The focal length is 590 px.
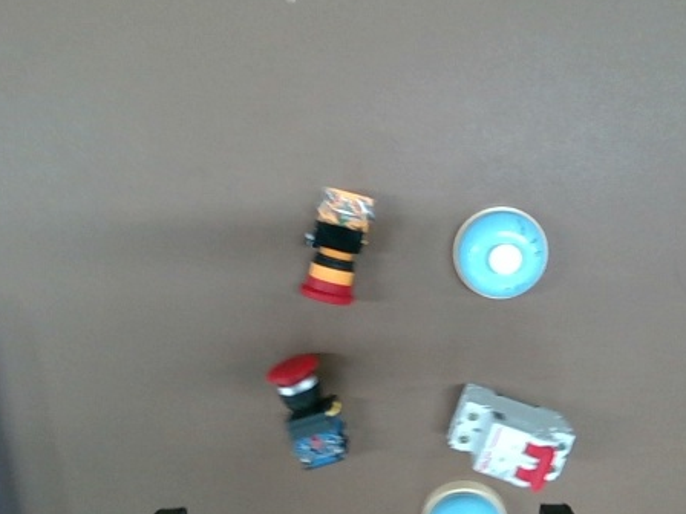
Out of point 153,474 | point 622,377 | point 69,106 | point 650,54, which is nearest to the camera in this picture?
point 650,54

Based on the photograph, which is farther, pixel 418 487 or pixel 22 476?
pixel 22 476

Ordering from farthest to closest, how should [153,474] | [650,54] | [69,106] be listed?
[153,474]
[69,106]
[650,54]

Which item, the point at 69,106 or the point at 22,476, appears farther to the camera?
the point at 22,476

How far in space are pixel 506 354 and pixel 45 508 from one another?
0.393 m

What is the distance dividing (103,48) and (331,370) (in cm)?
27.7

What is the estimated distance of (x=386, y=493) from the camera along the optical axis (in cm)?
45.1

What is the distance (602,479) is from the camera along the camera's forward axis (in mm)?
423

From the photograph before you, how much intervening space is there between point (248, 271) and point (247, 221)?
0.037m

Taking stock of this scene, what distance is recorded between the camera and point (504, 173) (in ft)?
1.333

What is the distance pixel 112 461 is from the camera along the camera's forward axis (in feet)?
1.570

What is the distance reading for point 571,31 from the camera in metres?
0.388

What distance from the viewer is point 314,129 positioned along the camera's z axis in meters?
0.422

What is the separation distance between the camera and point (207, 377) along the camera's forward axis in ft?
1.502

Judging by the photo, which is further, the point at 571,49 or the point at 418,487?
the point at 418,487

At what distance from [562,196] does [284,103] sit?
20.3 cm

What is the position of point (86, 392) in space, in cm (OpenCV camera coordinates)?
(-19.8, 10.6, 47.4)

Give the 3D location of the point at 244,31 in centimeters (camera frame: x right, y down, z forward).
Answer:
(-6.6, -15.2, 42.0)

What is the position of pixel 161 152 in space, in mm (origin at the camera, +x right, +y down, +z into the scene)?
(-127, -73, 440)

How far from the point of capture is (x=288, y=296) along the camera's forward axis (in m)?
0.440

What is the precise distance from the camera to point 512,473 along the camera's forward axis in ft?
1.199

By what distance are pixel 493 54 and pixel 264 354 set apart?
26.8cm

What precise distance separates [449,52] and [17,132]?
0.311 metres
